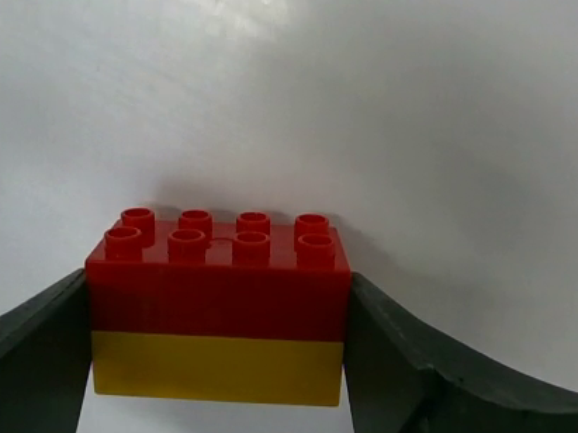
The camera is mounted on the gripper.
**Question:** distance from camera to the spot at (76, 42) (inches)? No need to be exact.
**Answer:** 6

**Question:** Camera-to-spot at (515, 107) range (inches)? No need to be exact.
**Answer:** 6

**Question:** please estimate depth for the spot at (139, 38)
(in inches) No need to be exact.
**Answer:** 6

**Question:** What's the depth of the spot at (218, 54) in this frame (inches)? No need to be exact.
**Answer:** 6

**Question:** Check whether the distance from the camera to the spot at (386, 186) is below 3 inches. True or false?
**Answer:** False.

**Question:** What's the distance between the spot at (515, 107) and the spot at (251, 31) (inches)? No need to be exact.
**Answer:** 3

